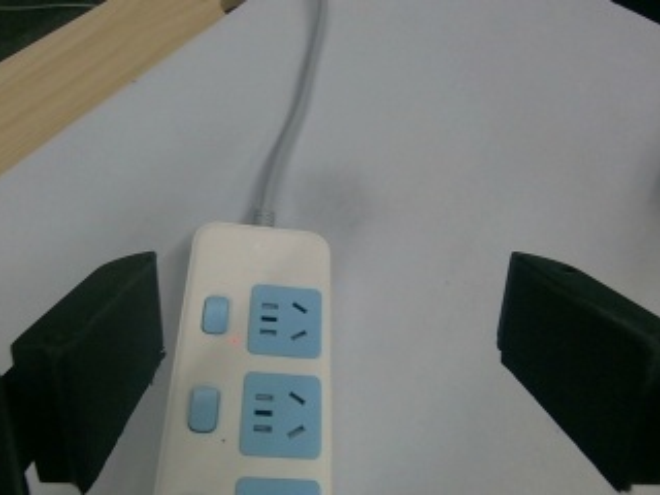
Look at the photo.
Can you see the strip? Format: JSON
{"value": true}

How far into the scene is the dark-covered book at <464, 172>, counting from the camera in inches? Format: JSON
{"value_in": null}

